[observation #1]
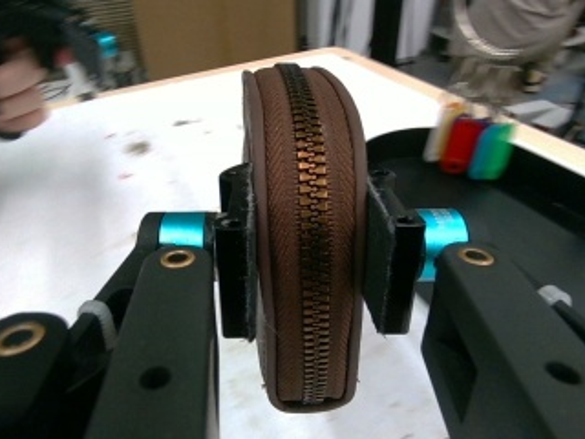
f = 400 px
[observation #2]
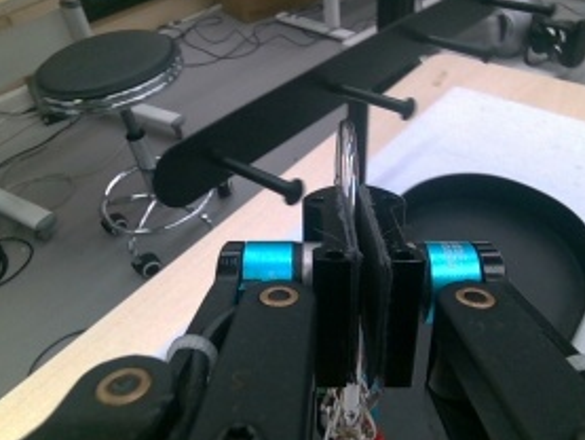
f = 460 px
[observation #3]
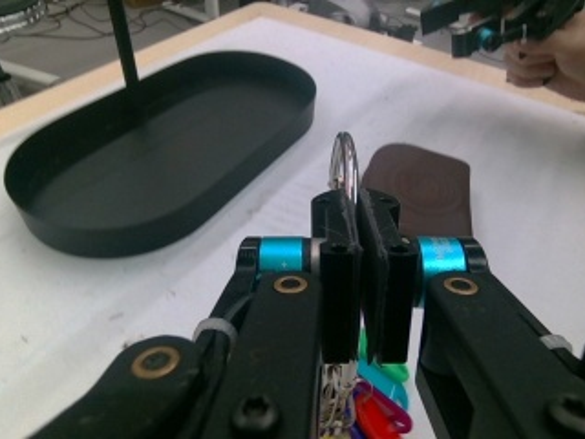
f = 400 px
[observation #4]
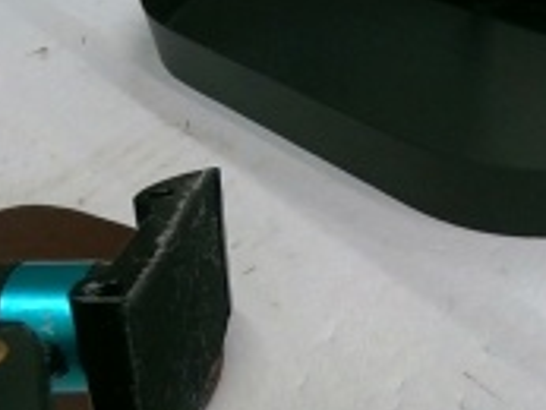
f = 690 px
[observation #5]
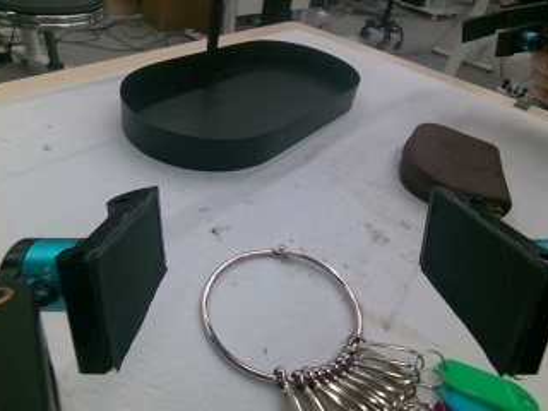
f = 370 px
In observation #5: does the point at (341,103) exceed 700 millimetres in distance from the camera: Nope
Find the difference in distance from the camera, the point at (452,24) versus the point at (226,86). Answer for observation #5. Roughly 2899 millimetres.
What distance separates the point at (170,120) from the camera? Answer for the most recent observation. I'd estimate 342 millimetres.
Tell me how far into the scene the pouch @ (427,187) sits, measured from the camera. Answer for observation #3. Its depth is about 300 millimetres.
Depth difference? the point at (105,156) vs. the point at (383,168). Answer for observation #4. Looks like 60 millimetres.
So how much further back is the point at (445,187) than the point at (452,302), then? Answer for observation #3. I'd say 234 millimetres.
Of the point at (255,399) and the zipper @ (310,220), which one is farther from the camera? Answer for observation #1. The point at (255,399) is more distant.
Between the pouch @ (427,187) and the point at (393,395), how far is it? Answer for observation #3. Around 158 millimetres.
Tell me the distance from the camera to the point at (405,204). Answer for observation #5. 307 millimetres from the camera.
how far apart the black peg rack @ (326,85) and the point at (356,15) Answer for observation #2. Approximately 2341 millimetres.
